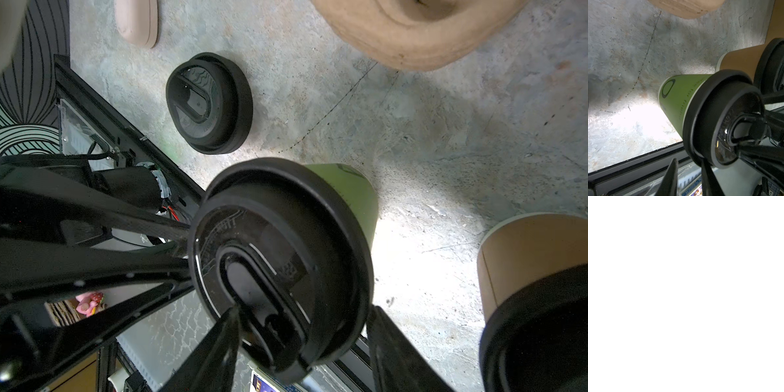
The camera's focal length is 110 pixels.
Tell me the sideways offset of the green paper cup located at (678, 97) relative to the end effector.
Maybe 0.7 centimeters left.
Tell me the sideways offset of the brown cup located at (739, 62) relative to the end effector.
Maybe 8.8 centimeters right.
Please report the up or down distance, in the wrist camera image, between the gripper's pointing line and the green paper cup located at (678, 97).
Roughly 4.3 centimeters up.
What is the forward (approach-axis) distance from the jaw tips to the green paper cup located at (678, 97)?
3.6 centimeters from the fingertips.
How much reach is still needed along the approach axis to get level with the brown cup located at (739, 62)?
About 12.2 centimeters, forward only.
